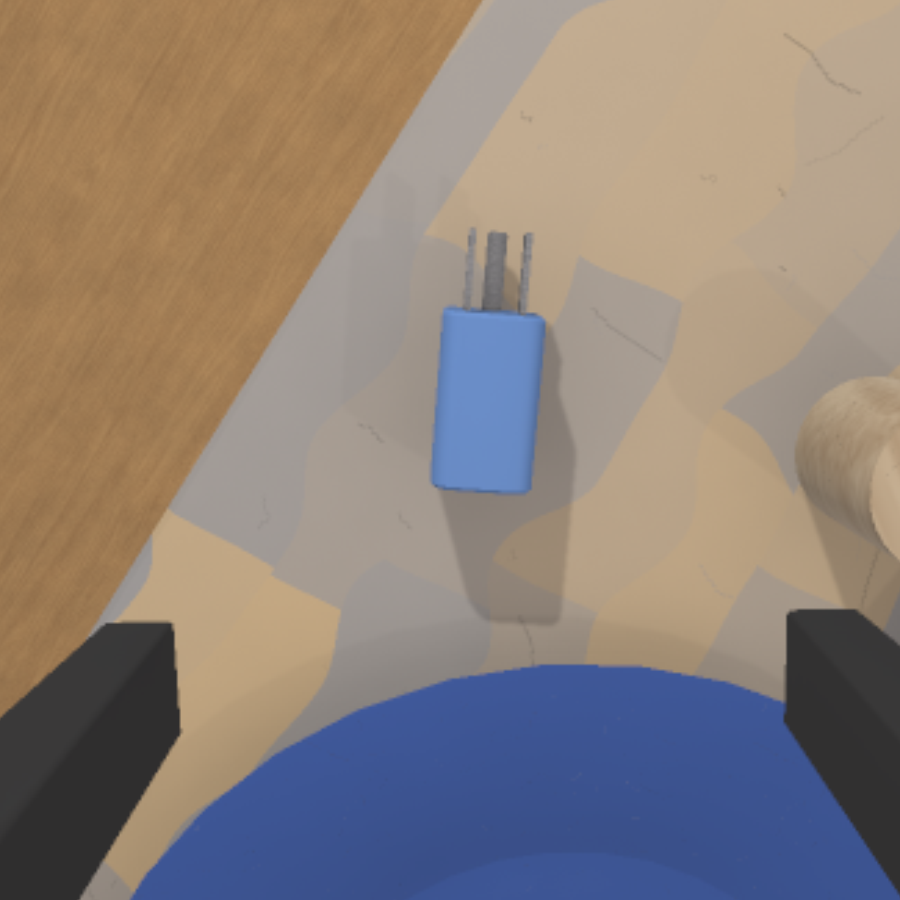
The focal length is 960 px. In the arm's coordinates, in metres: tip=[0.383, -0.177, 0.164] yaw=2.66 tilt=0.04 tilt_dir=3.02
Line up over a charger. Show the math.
Charger: at (488, 383)
Where the gripper would land: (461, 489)
Gap right in the image ≈ 0.007 m
Gap up in the image ≈ 0.031 m
Image right, in the arm's axes = (cos(yaw), sin(yaw)) = (cos(2.66), sin(2.66)) = (-0.886, 0.463)
Image up, in the arm's axes = (-sin(yaw), cos(yaw)) = (-0.463, -0.886)
Move = gap right × image right + gap up × image up = 0.007 × (-0.886, 0.463) + 0.031 × (-0.463, -0.886) = (-0.021, -0.024) m
New position = tip + move = (0.383, -0.177) + (-0.021, -0.024) = (0.362, -0.201) m
Length of the move = √((-0.021)² + (-0.024)²) = 0.032 m
Already lined up (within 0.02 m)? 0.032 ≥ 0.02, so no
